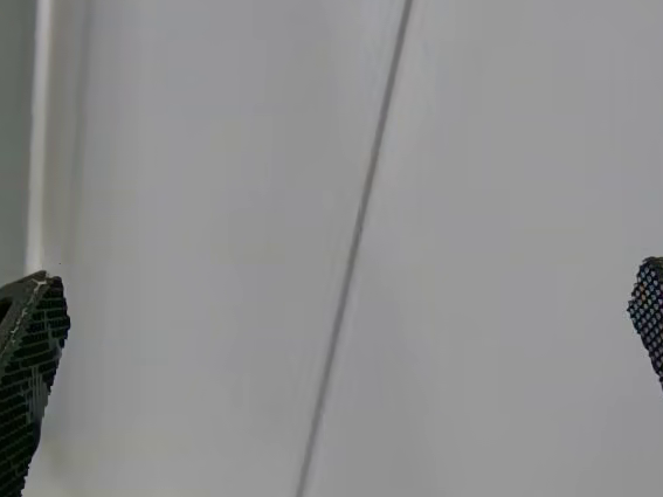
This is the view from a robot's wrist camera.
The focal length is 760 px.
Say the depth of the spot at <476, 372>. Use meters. ~0.318 m
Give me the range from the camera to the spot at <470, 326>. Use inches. ~12.6 in
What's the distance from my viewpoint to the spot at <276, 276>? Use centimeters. ~43.3 cm
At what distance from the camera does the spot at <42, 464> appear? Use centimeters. ~80.9 cm
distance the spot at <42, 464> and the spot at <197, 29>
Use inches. ~21.6 in
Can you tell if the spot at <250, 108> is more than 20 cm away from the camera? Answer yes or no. yes
